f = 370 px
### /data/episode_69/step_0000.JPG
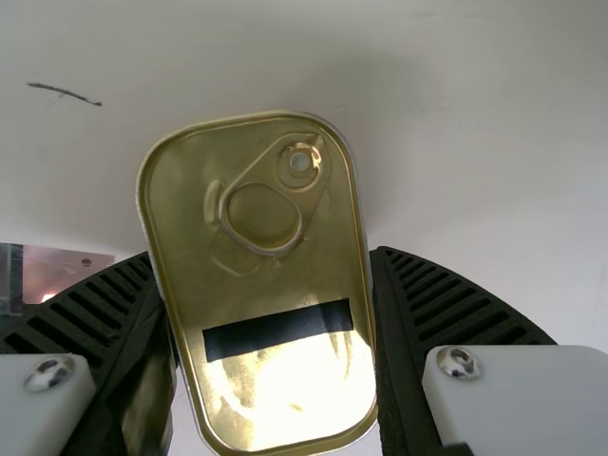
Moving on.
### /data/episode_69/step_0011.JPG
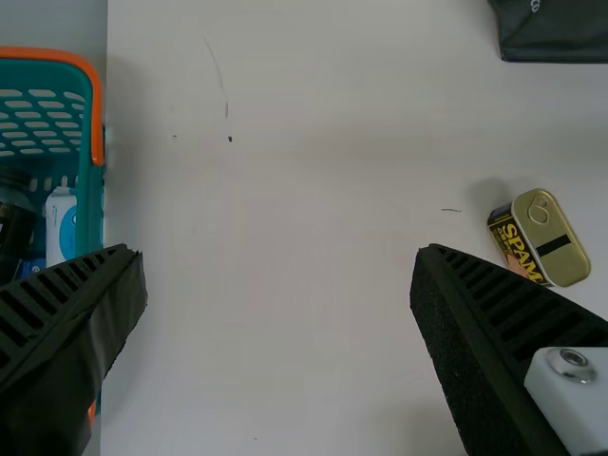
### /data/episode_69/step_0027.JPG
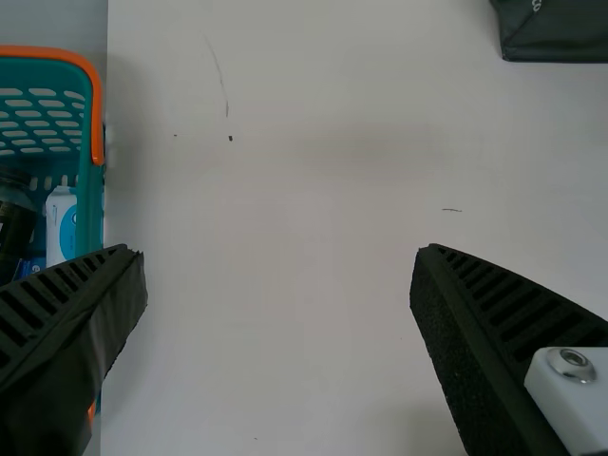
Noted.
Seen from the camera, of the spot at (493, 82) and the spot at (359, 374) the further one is the spot at (493, 82).
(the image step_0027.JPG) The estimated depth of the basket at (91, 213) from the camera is 31.9 cm.
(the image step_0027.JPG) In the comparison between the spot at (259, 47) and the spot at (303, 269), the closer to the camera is the spot at (303, 269).
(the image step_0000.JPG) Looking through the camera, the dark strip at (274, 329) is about 10.1 cm away.
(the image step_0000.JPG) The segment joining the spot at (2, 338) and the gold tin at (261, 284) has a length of 5.6 cm.
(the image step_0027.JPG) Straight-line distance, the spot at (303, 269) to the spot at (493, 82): 34.4 cm.
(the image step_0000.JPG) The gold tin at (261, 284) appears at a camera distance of 9.9 cm.
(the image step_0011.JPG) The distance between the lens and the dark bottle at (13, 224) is 43.0 cm.
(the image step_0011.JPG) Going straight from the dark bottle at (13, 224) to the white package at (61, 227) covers 5.1 cm.
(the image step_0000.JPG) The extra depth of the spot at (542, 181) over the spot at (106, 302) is 6.5 cm.
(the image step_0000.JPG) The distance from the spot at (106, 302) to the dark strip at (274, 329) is 4.3 cm.
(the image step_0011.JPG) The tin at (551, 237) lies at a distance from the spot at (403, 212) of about 14.7 cm.
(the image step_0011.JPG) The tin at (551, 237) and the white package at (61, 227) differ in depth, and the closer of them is the tin.
